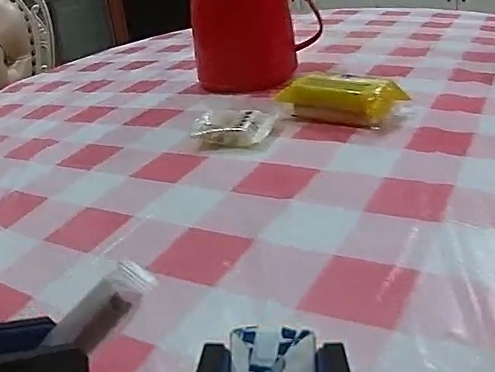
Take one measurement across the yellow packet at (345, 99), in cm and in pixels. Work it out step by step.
Physical span: about 12.2 cm
Edge pixels: (277, 94), (394, 104)
Span in pixels = sqrt((394 - 277)^2 + (104 - 94)^2) = 117 px
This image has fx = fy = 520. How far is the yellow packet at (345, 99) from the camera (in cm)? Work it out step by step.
Distance from the camera = focal length * physical span / span in pixels = 520 * 12.2 / 117 = 54.2 cm
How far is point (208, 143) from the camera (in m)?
0.511
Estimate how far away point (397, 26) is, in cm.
92.1
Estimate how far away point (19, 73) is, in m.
1.188
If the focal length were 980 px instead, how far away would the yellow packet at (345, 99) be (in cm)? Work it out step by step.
Distance from the camera = focal length * physical span / span in pixels = 980 * 12.2 / 117 = 102.2 cm
